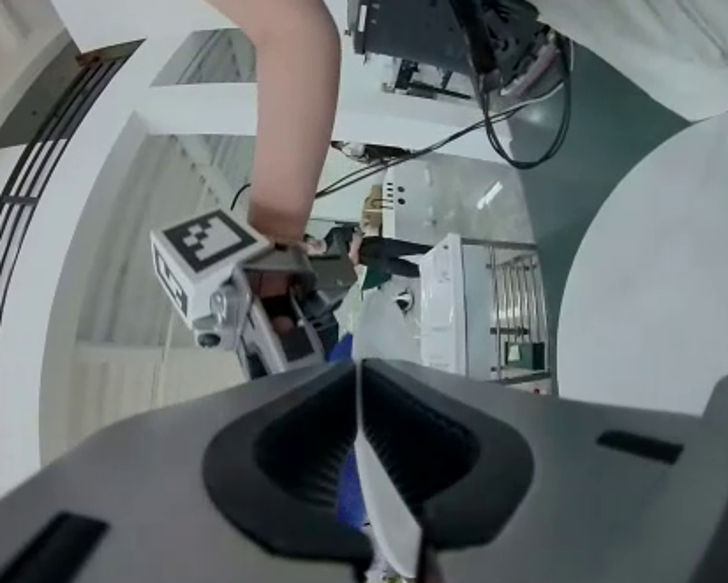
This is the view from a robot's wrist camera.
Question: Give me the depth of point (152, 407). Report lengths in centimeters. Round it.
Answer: Close to 203 centimeters.

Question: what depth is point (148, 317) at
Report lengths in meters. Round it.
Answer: Around 1.96 meters.

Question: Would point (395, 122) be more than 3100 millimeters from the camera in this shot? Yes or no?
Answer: no

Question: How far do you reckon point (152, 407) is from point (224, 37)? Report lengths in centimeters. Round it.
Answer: Best guess: 403 centimeters.

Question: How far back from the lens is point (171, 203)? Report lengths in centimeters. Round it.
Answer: 205 centimeters from the camera.

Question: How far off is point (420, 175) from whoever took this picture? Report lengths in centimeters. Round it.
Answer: 378 centimeters or so.

